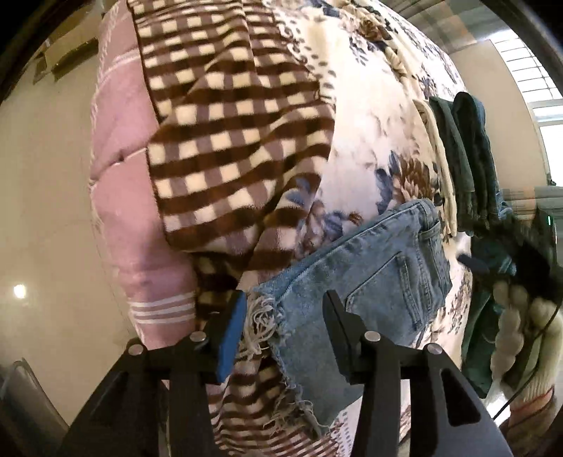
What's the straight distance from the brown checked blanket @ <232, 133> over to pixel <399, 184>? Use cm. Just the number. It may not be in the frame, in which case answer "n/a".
25.5
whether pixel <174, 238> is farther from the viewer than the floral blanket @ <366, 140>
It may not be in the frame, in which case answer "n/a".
No.
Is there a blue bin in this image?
No.
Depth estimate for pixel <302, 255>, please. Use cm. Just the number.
21.3
